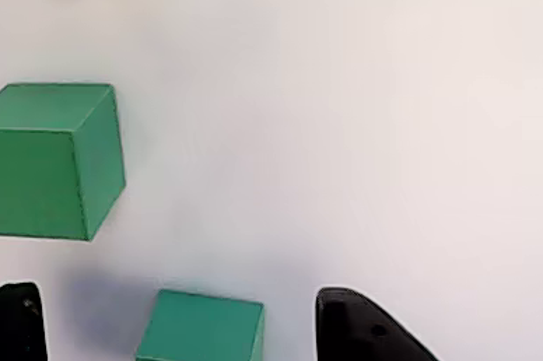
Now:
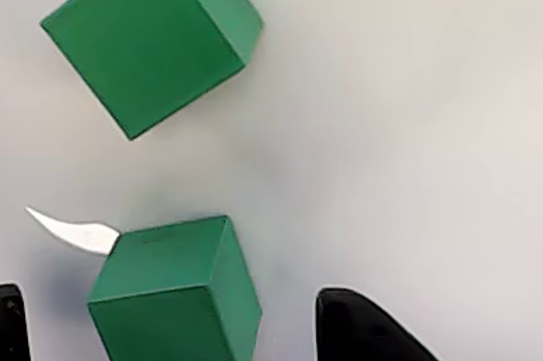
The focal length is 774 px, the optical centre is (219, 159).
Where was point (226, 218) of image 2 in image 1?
[116, 88]
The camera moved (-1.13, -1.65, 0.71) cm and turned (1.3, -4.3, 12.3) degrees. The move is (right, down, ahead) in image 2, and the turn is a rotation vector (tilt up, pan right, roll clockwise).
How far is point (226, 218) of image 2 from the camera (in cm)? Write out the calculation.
Same point in image 1: (116, 88)
Lens distortion: small
With the camera's turn undone = (116, 88) rotated by (-1.3, 4.3, -12.3) degrees = (164, 123)
Parallax in y = 123 - 218 = -95 px
Pixels from centre = 123 - 159 = -36 px
Depth = (focal length × move down - pixels from centre × move ahead) / parallax = (774 × (-1.65) - (-36) × 0.71) / (-95) = (-1277.1 - (-25.56)) / (-95) = -1251.54 / (-95) = 13.2 cm
